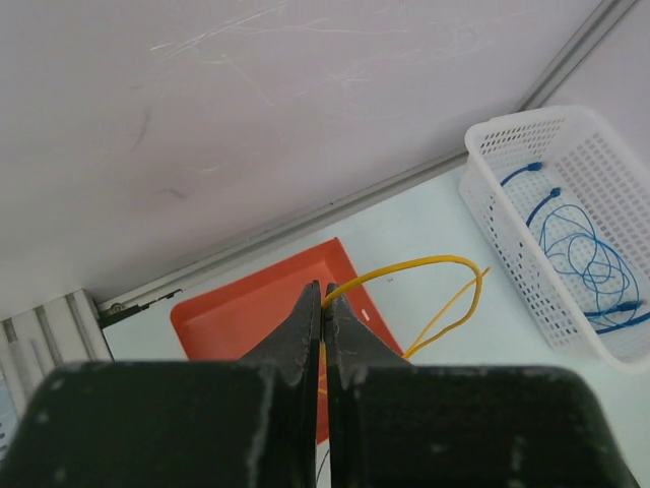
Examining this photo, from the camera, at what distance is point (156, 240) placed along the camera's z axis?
0.428 m

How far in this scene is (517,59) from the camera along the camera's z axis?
0.527 meters

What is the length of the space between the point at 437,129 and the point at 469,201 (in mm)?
115

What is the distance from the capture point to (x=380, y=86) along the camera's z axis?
1.340ft

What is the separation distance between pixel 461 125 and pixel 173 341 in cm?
51.0

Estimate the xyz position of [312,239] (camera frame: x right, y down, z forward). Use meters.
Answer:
(-0.021, -0.010, 0.516)

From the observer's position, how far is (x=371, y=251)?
20.65 inches

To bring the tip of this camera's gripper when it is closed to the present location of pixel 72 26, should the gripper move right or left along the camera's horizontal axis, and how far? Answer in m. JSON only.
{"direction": "left", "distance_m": 0.134}

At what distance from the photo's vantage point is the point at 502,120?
53.6 centimetres

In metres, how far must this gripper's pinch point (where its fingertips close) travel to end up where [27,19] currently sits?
0.202

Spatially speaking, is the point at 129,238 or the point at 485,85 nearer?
the point at 129,238

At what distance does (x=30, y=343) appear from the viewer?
0.397 metres

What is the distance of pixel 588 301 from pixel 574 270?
0.153 feet

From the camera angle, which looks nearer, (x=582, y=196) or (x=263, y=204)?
(x=263, y=204)

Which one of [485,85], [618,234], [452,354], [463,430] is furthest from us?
[618,234]

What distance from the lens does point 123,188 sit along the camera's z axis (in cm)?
33.2

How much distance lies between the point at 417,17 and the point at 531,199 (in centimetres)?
38.0

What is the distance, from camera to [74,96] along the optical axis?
241 millimetres

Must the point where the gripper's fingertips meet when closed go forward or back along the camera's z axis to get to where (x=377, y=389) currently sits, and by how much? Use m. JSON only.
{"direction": "back", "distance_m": 0.116}

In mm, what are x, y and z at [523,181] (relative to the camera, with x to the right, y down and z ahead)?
(310, -104, 626)

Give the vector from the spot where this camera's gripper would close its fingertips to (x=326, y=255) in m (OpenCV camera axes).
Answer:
(-0.001, -0.007, 0.334)

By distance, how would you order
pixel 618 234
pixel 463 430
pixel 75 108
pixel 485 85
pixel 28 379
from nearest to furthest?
pixel 463 430
pixel 75 108
pixel 28 379
pixel 485 85
pixel 618 234

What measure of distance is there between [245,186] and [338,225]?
150mm

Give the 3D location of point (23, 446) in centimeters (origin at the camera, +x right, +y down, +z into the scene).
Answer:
(-2.4, 1.6, 3.1)

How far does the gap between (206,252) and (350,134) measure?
236 millimetres

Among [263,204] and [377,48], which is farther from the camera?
[263,204]

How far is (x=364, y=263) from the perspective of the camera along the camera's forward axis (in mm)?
514
